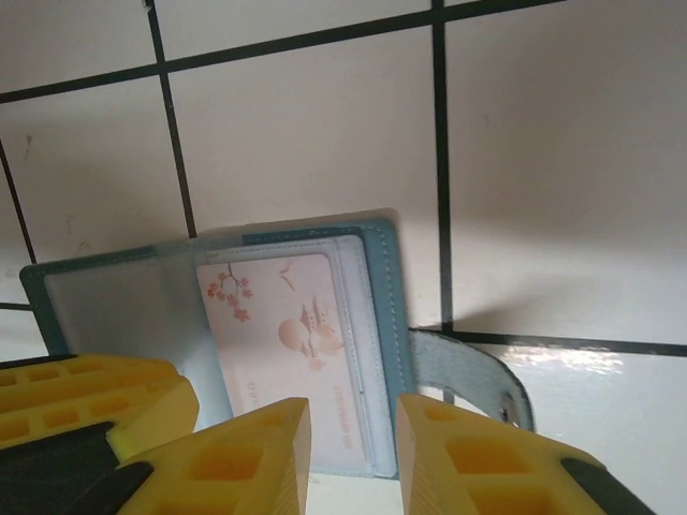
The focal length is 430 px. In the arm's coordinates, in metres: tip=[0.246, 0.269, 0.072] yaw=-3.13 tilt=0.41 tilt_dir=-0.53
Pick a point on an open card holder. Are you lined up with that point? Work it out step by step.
Open card holder: pixel (384, 322)
Spot straight below the gripper: (412, 317)
Offset right in the picture ≈ -0.010 m
Offset up in the picture ≈ -0.003 m
Picture right, in the arm's axes = (cos(yaw), sin(yaw)) = (cos(-3.13), sin(-3.13)) = (-1.000, -0.012)
Picture up, in the arm's axes = (-sin(yaw), cos(yaw)) = (0.012, -1.000)
Move = offset right × picture right + offset up × picture up = -0.010 × (-1.000, -0.012) + (-0.003) × (0.012, -1.000) = (0.010, 0.003) m
Goal = tip + move = (0.246, 0.269) + (0.010, 0.003) = (0.256, 0.272) m
Distance to move = √(0.010² + 0.003²) = 0.010 m
Lined up (within 0.02 m)? 0.010 < 0.02, so yes
